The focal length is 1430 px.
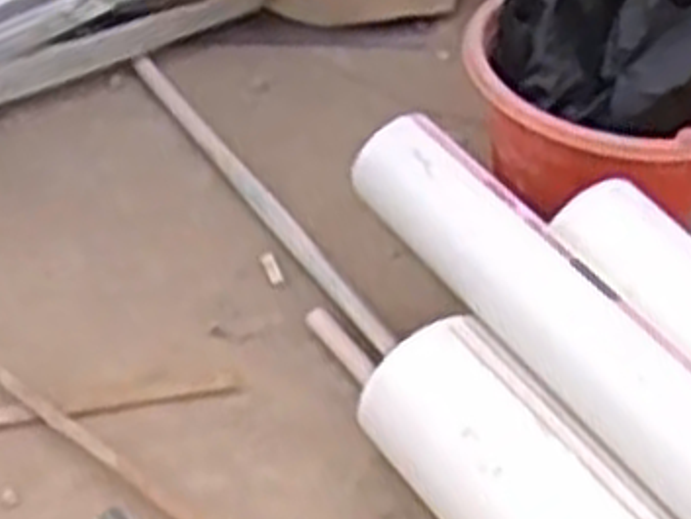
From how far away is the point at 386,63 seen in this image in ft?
4.713

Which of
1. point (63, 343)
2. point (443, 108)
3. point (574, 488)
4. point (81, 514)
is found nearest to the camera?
point (574, 488)

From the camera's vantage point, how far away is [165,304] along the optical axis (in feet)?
3.828

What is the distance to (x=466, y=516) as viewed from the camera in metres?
0.926

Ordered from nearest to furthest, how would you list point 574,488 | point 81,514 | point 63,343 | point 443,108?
point 574,488, point 81,514, point 63,343, point 443,108

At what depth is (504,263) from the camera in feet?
3.255

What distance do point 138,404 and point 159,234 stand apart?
20.3 centimetres

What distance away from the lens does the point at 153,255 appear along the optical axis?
121.1 centimetres

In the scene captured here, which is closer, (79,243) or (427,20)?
(79,243)

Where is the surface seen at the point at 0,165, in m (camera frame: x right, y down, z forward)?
(-0.320, -0.087, 1.316)

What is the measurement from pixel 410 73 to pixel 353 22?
0.086m

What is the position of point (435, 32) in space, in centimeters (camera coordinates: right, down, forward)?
(9.5, -24.1, 150.7)

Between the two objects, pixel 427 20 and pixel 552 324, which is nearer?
pixel 552 324

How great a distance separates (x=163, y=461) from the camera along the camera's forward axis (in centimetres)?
104.4

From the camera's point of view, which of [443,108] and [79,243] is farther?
[443,108]

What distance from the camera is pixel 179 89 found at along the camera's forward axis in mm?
1386

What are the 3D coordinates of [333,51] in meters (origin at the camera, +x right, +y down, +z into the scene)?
(-0.012, -0.210, 1.439)

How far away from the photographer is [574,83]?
1.174 metres

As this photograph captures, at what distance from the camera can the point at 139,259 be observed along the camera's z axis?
120.5 cm

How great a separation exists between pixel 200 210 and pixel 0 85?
0.251 meters

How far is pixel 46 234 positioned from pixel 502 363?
0.463 meters

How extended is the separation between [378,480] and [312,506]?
5.1 cm

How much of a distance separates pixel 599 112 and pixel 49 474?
1.724 feet
